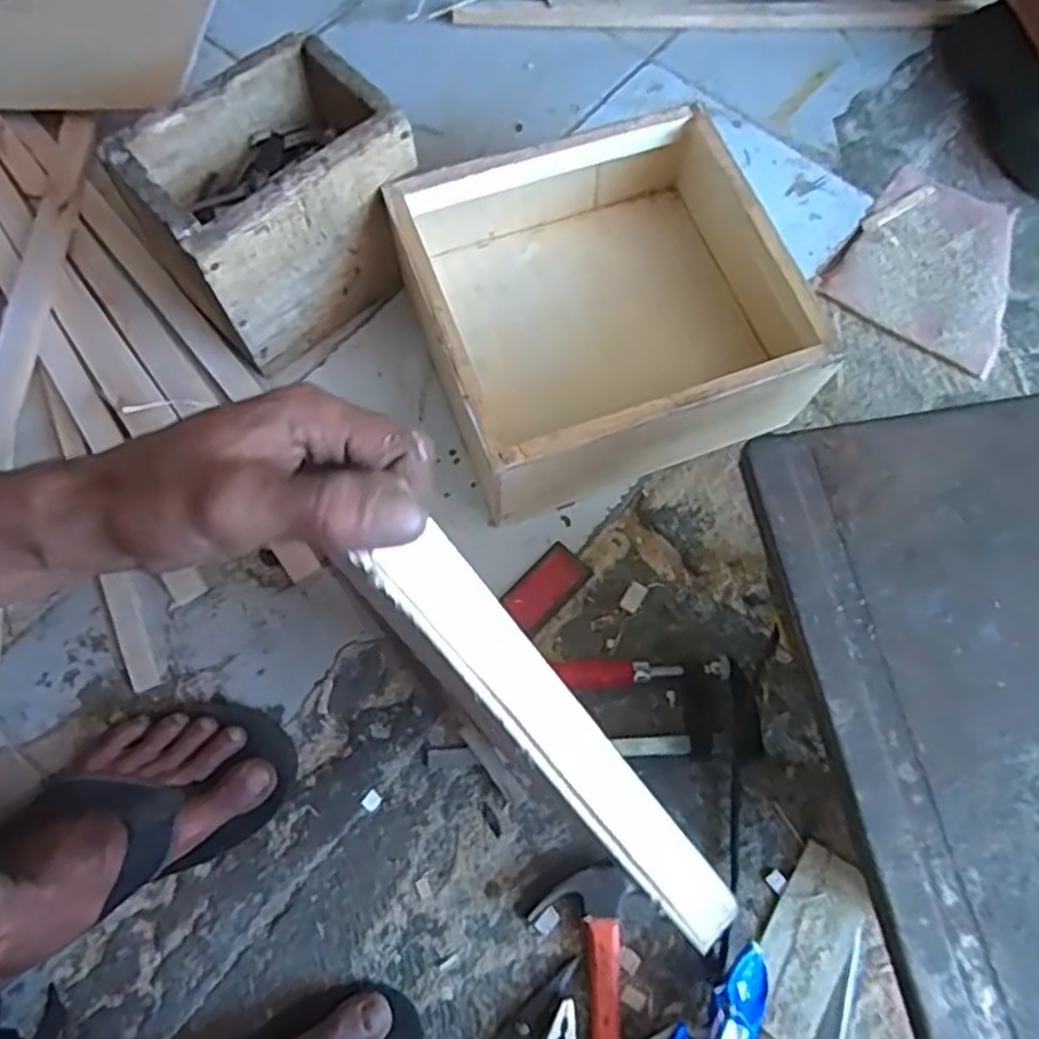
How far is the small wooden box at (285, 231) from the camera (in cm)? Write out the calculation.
Endpoints: (201, 85), (346, 331)
Physical size ~ 24.1 cm
Size in the image = sqrt((346 - 201)**2 + (331 - 85)**2) = 286 px
Focal length ~ 760 px
Distance from the camera = focal length * physical size / size in the image = 760 * 24.1 / 286 = 64.0 cm
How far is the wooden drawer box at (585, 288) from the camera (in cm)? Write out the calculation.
Endpoints: (431, 360), (778, 236)
Physical size ~ 31.5 cm
Size in the image = sqrt((778 - 431)**2 + (360 - 236)**2) = 368 px
Distance from the camera = focal length * physical size / size in the image = 760 * 31.5 / 368 = 65.1 cm
